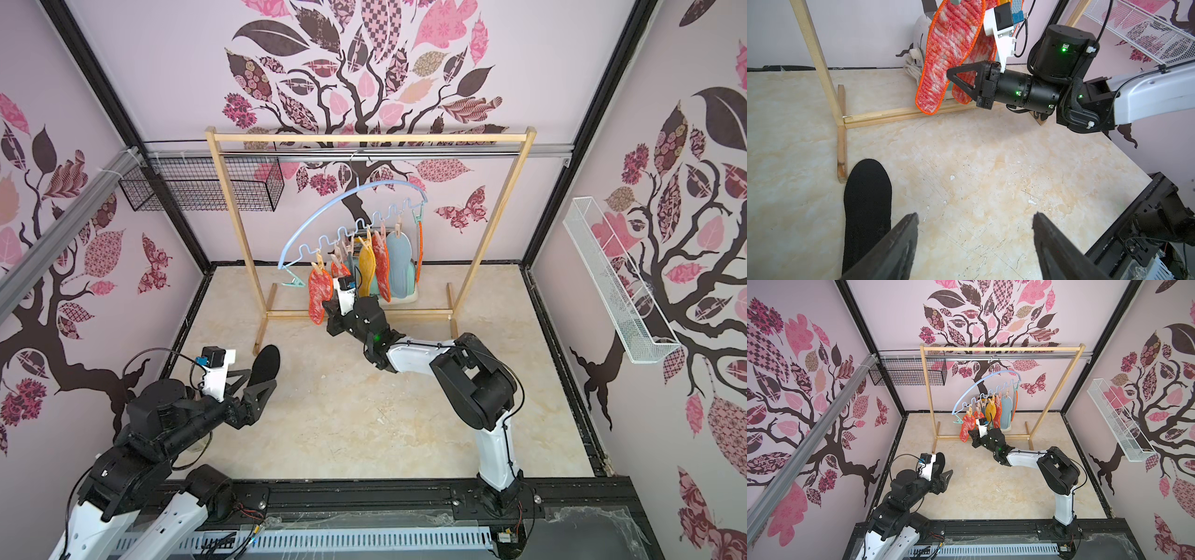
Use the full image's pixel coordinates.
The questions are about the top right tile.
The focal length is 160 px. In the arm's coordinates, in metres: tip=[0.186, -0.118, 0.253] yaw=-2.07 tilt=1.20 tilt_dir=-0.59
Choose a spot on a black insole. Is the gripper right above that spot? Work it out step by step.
Black insole: at (867, 198)
Where the gripper would land: (942, 260)
Gap right in the image ≈ -0.153 m
Gap up in the image ≈ 0.085 m
Image right, in the arm's axes = (cos(yaw), sin(yaw)) = (cos(-2.07), sin(-2.07)) = (-0.479, -0.878)
Image up, in the arm's axes = (-sin(yaw), cos(yaw)) = (0.878, -0.479)
Move = gap right × image right + gap up × image up = -0.153 × (-0.479, -0.878) + 0.085 × (0.878, -0.479) = (0.148, 0.094) m
New position = tip + move = (0.186, -0.118) + (0.148, 0.094) = (0.334, -0.024) m
Length of the move = √(0.148² + 0.094²) = 0.175 m
Lined up (within 0.02 m)? 0.175 ≥ 0.02, so no
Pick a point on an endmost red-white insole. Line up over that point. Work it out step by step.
Endmost red-white insole: at (948, 53)
Where the gripper would land: (942, 260)
Gap right in the image ≈ -0.038 m (measured in the arm's xy plane; from this camera angle, the point appears right of the landing spot)
Gap up in the image ≈ 0.268 m
Image right, in the arm's axes = (cos(yaw), sin(yaw)) = (cos(-2.07), sin(-2.07)) = (-0.479, -0.878)
Image up, in the arm's axes = (-sin(yaw), cos(yaw)) = (0.878, -0.479)
Move = gap right × image right + gap up × image up = -0.038 × (-0.479, -0.878) + 0.268 × (0.878, -0.479) = (0.254, -0.095) m
New position = tip + move = (0.186, -0.118) + (0.254, -0.095) = (0.440, -0.213) m
Length of the move = √(0.254² + (-0.095)²) = 0.271 m
Lined up to begin with (within 0.02 m)? 0.271 ≥ 0.02, so no
